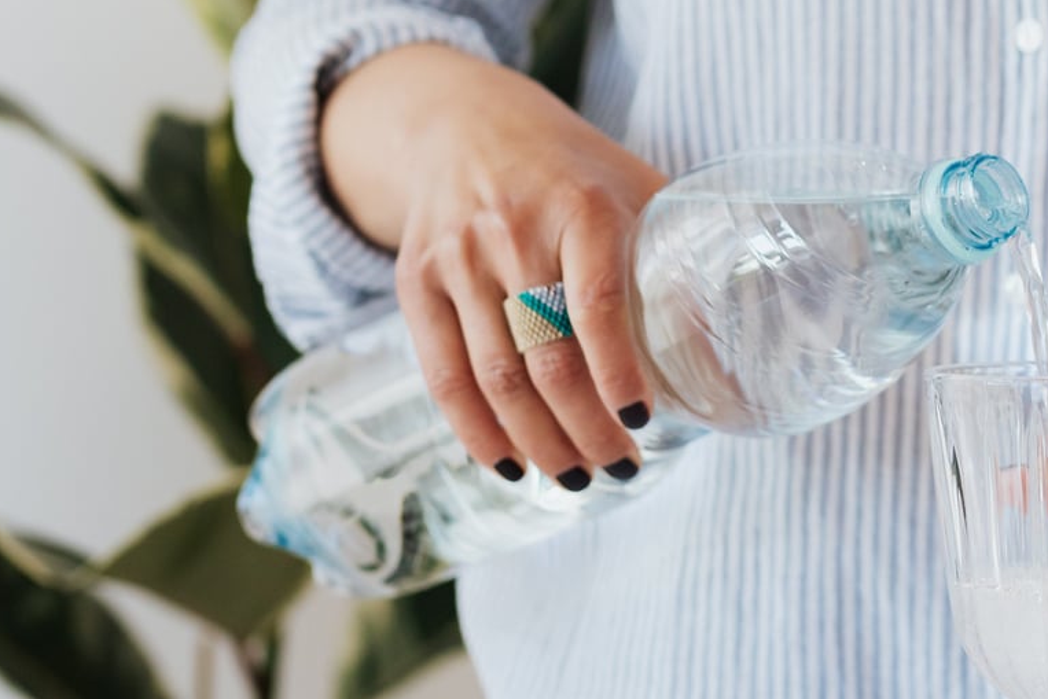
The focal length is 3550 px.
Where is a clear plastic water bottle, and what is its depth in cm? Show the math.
Location: (706, 338)
Edge pixels: (250, 534), (1022, 186)
Apparent span = sqrt((1022 - 250)**2 + (534 - 186)**2) = 847 px
True span ~ 27.9 cm
Distance from the camera = focal length * true span / apparent span = 3550 * 27.9 / 847 = 116.9 cm
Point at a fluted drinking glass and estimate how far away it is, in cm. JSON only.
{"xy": [1044, 577], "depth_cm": 103.6}
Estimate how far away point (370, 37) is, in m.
1.274
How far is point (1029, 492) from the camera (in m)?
1.034
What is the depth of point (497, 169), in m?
1.162
